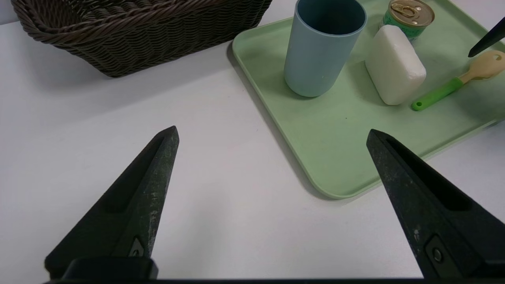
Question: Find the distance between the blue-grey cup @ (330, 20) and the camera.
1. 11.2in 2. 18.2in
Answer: 1

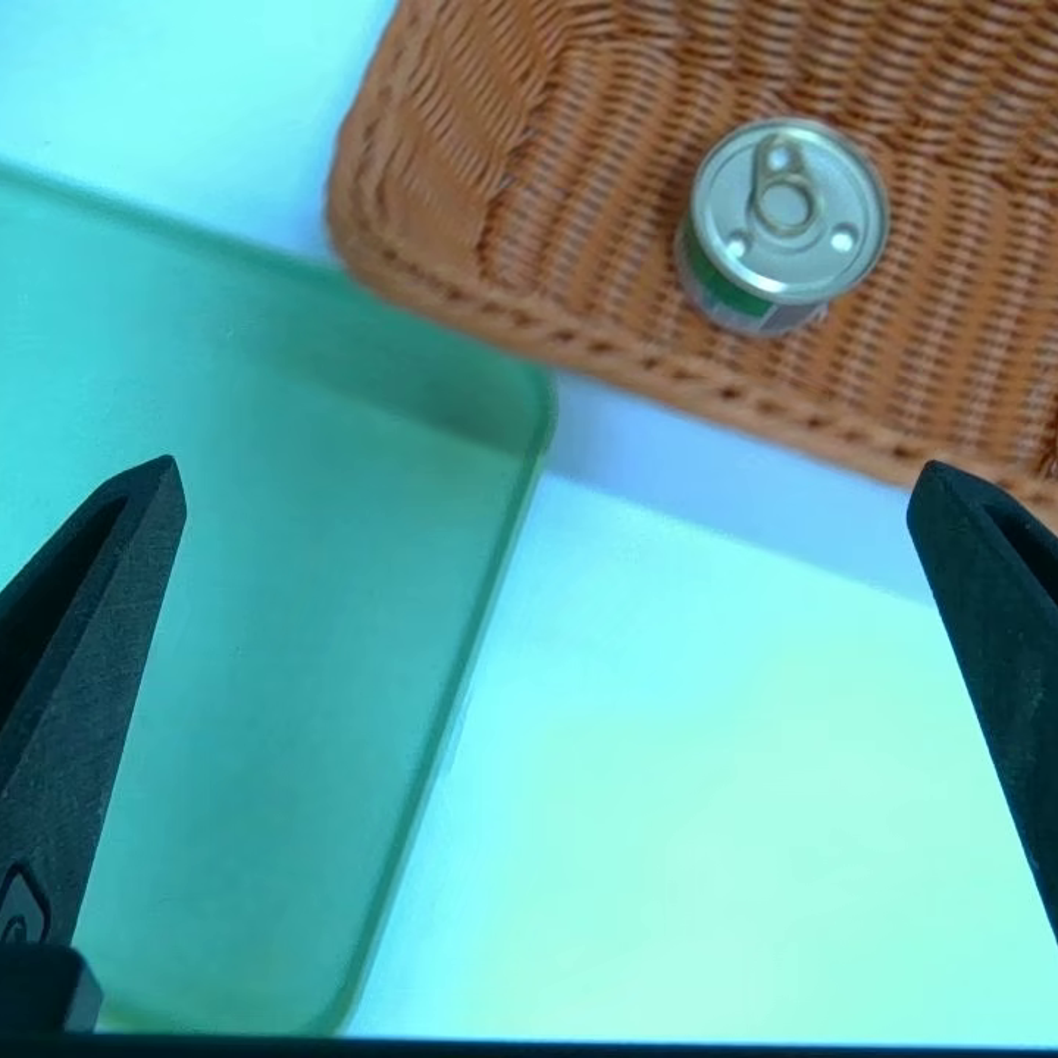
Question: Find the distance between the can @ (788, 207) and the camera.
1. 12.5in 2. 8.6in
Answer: 1

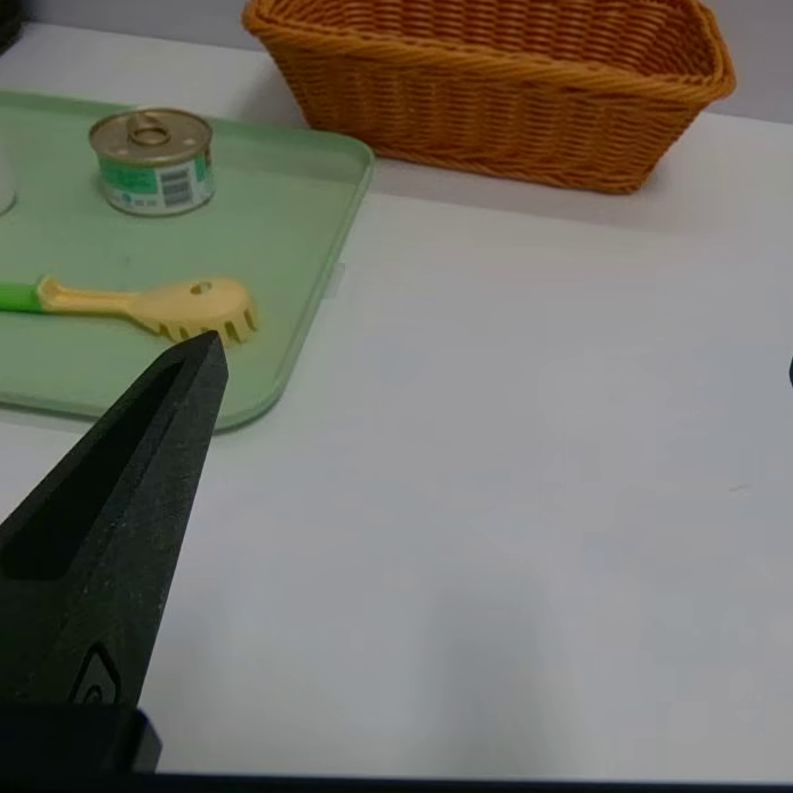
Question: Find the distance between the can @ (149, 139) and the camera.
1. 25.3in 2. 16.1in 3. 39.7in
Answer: 2

